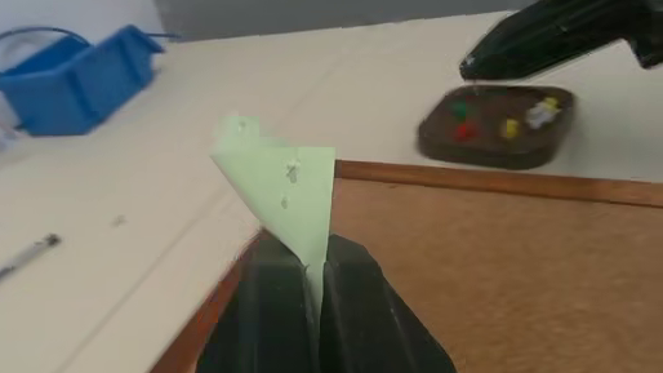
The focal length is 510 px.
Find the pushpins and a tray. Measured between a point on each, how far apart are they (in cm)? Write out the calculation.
Pushpins: pixel (465, 129), depth ≈ 35.1 cm
Tray: pixel (492, 156), depth ≈ 32.3 cm
Offset across the image ≈ 2.2 cm
Depth offset = 35.1 − 32.3 = 2.8 cm
Total distance = √(offset across the image² + depth offset²) = √(2.2² + 2.8²) = 3.6 cm
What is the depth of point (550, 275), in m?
0.233
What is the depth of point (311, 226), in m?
0.089
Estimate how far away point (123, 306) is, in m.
0.329
